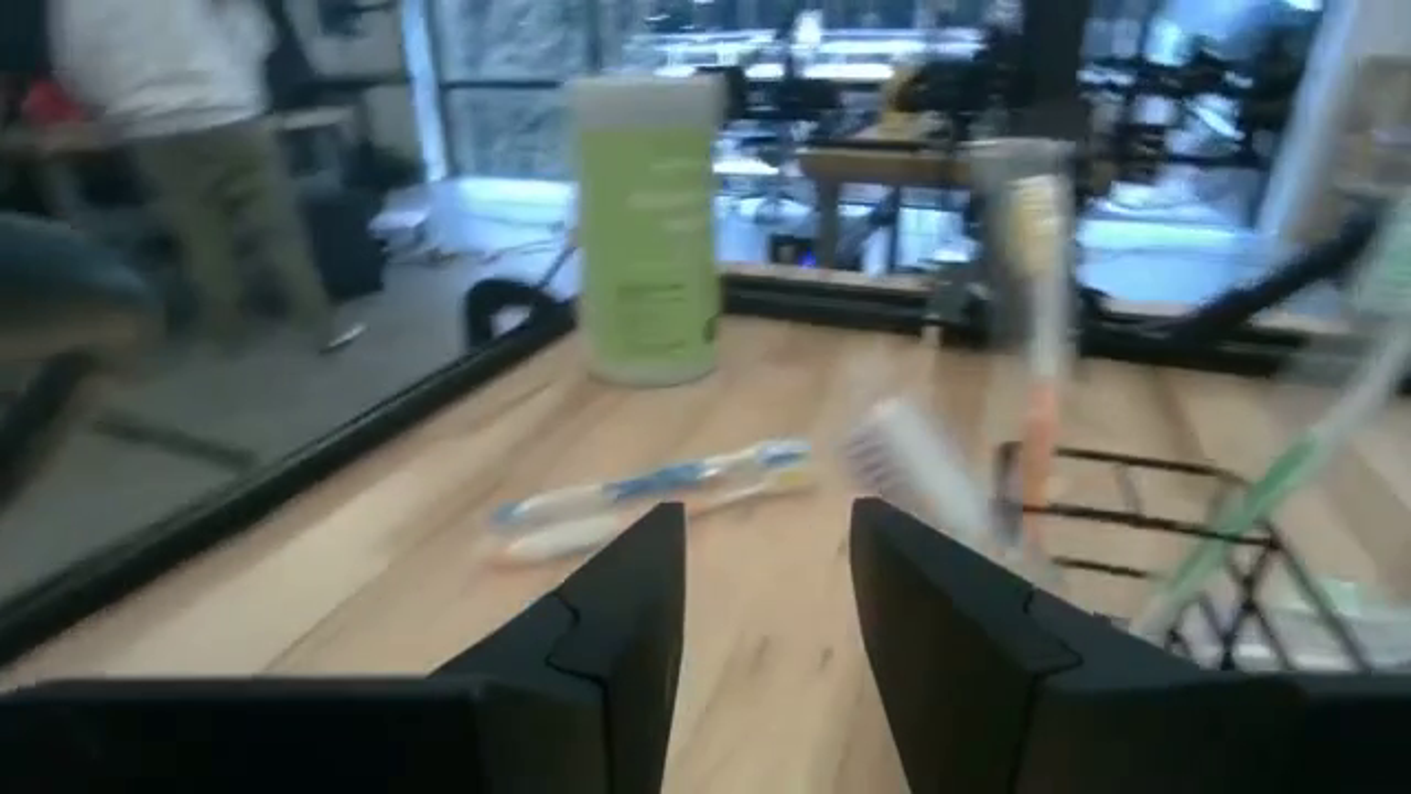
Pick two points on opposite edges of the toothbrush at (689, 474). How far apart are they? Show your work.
True size ≈ 18.2 cm
Edge pixels: (495, 520), (808, 447)
Size in the image = sqrt((808 - 495)^2 + (520 - 447)^2) = 321 px
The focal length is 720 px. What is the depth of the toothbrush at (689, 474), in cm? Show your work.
Distance = focal length * true size / size in the image = 720 * 18.2 / 321 = 40.8 cm
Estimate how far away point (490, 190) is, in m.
5.07
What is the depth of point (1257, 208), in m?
3.73
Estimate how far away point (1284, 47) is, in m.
1.55
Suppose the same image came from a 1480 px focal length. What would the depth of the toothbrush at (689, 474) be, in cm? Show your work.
Distance = focal length * true size / size in the image = 1480 * 18.2 / 321 = 83.9 cm
